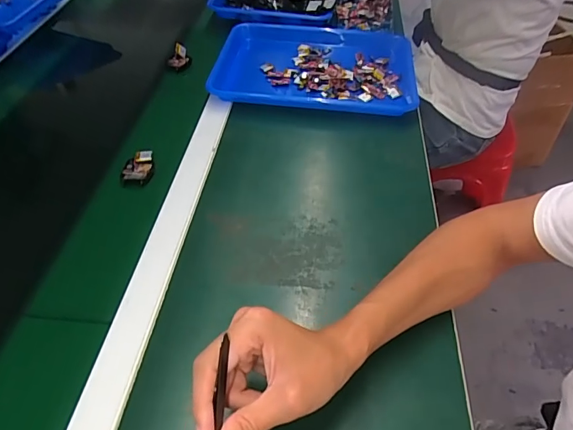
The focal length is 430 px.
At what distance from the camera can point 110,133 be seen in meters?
0.994

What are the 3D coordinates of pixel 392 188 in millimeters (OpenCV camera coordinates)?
(140, -35, 560)

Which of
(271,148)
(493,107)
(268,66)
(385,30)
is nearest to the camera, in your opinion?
(271,148)

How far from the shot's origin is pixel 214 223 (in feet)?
1.696

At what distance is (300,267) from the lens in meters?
0.475

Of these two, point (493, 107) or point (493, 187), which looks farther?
point (493, 187)

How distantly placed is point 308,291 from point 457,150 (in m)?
0.670

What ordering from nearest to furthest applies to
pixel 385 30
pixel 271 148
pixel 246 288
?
pixel 246 288
pixel 271 148
pixel 385 30

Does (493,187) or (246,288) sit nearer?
(246,288)

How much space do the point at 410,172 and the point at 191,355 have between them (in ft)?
1.180

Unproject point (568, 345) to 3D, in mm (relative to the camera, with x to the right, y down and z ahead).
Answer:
(758, 351, 1134)

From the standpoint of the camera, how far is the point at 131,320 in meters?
0.431

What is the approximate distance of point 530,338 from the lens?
3.762ft

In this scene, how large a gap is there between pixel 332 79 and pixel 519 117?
3.285ft

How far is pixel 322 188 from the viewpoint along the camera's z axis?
55.9cm

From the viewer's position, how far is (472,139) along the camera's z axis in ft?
3.154

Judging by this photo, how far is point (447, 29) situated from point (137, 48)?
650 mm

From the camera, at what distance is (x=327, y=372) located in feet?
1.025

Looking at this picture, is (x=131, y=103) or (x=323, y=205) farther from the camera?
(x=131, y=103)

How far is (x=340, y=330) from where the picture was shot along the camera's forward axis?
343 mm

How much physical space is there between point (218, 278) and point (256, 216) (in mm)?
97

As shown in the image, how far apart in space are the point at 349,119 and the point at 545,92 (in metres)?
1.053

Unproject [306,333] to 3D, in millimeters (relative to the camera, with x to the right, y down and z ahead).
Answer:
(15, 89, 323)
